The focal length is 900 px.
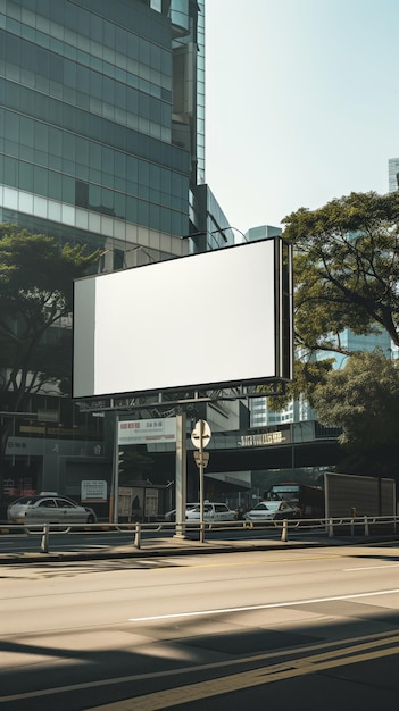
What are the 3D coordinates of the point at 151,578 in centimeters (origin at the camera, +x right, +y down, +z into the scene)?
(-94, 439, 1767)

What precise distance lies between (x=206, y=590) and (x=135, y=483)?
152 ft

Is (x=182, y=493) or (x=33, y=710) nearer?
(x=33, y=710)

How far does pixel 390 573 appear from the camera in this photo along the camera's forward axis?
19.5m

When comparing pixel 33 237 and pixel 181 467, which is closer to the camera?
pixel 181 467

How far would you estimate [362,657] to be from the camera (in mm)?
9000

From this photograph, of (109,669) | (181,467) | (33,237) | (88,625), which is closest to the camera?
(109,669)

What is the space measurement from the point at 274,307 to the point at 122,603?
18116 millimetres

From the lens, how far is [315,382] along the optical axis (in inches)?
2190

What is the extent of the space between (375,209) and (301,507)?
18498mm

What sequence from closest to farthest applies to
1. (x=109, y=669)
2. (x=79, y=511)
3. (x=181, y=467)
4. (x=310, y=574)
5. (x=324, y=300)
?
(x=109, y=669) → (x=310, y=574) → (x=181, y=467) → (x=79, y=511) → (x=324, y=300)

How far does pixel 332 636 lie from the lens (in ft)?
34.0

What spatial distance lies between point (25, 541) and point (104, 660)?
79.3ft

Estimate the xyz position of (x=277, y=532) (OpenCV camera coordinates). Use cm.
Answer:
(359, 810, 4116)

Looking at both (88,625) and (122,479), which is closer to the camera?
(88,625)

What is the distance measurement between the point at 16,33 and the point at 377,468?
48201 millimetres

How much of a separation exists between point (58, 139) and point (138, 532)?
59.7 m

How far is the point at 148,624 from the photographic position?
1101cm

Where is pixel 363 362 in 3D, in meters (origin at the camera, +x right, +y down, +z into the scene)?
(9.76, 0.44, 53.56)

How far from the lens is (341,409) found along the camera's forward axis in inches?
2072

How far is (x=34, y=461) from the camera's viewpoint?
249ft

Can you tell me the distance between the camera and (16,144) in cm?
7600

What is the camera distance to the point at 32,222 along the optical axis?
7588 centimetres
